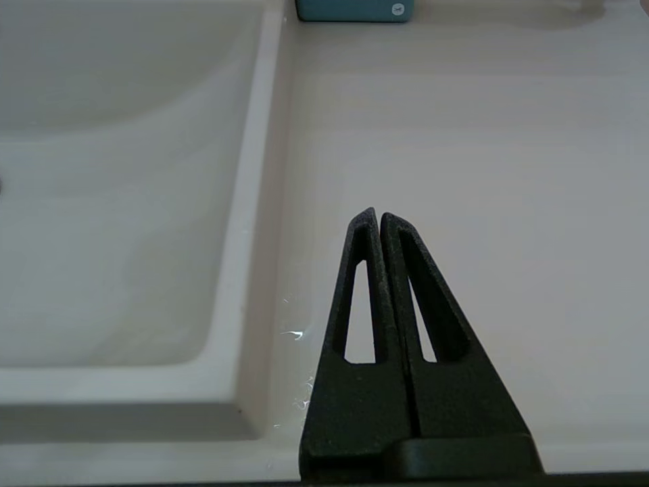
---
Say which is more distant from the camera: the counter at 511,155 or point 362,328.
The counter at 511,155
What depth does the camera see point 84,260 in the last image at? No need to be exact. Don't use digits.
Three hundred fifty-one millimetres
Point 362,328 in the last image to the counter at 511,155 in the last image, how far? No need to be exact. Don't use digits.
One hundred ninety-three millimetres
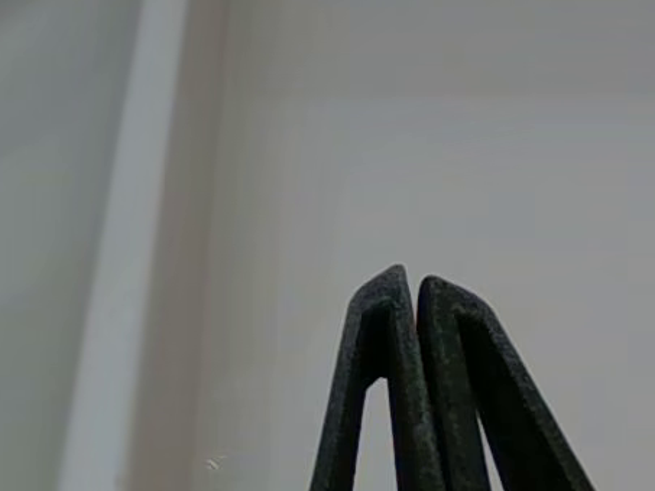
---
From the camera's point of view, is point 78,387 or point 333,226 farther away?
Point 333,226
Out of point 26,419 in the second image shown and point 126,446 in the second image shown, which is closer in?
Point 126,446 in the second image shown
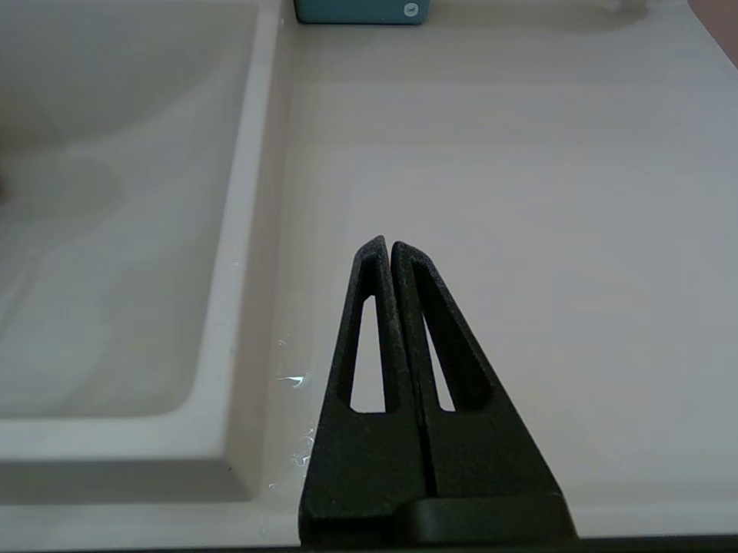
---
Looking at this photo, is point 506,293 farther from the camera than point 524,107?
No
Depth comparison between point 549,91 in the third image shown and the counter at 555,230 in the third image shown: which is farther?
Point 549,91 in the third image shown
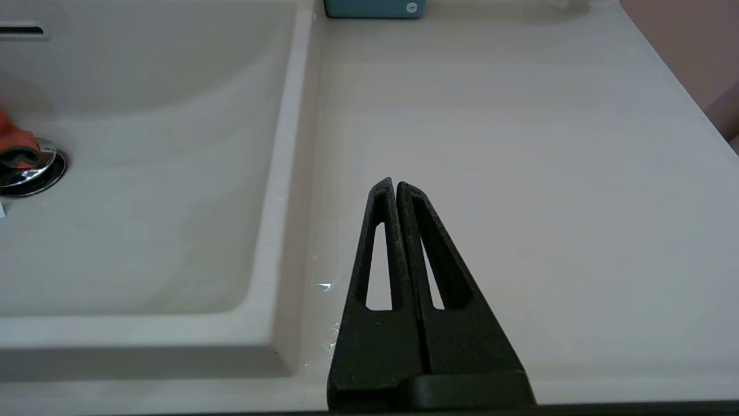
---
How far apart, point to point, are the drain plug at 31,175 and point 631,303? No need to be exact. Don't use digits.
Five hundred forty-one millimetres
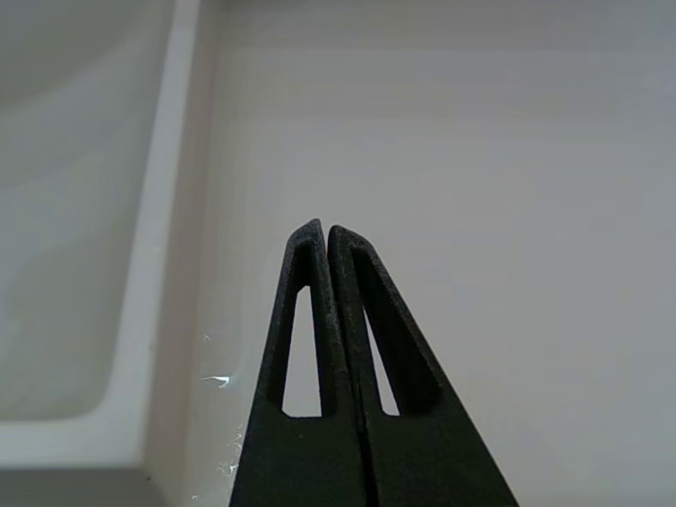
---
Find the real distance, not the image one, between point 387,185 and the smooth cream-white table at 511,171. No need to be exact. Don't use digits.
Seventy-eight millimetres
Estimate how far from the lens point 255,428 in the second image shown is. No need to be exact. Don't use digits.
Two hundred seventy-nine millimetres
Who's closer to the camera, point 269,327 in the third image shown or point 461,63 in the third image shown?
Point 269,327 in the third image shown
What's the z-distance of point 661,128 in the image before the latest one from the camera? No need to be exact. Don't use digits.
Three hundred fifty millimetres
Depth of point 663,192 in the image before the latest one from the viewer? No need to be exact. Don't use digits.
Three hundred nine millimetres
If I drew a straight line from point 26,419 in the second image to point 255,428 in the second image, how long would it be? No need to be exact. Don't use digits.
Eighty-three millimetres
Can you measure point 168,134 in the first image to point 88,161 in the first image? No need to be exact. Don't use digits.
Eighty-one millimetres
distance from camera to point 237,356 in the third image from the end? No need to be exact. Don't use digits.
Two hundred nine millimetres
